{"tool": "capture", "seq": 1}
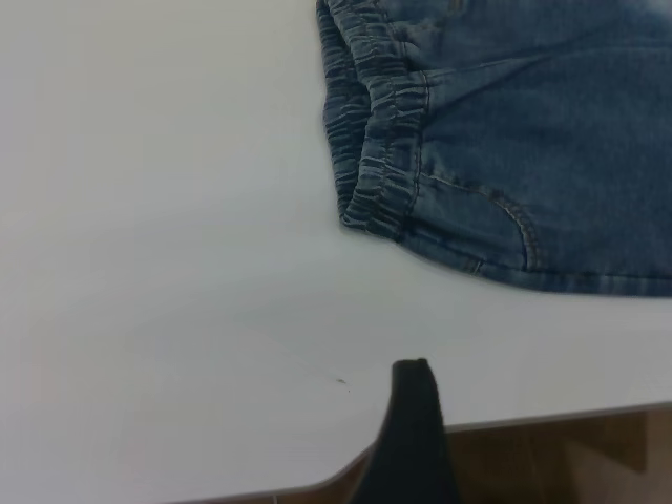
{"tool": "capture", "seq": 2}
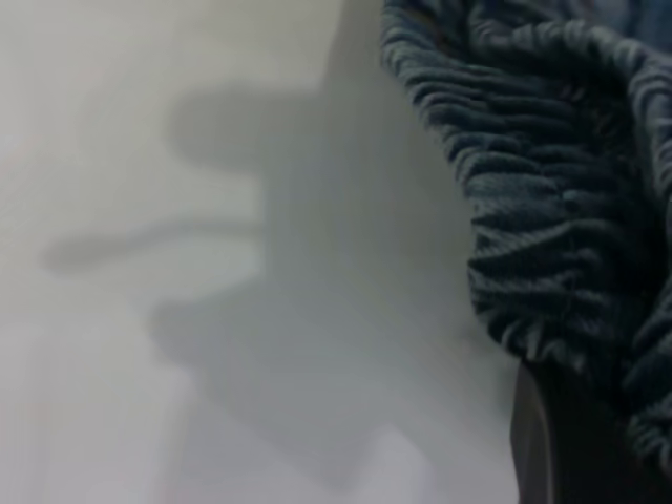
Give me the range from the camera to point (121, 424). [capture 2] About 0.215 metres.
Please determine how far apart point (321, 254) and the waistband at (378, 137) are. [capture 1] They're about 0.090 metres apart.
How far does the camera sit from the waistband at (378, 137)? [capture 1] 0.445 metres.
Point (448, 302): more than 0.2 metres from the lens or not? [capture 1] Yes.
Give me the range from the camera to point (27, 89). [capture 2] Maybe 0.209 metres.
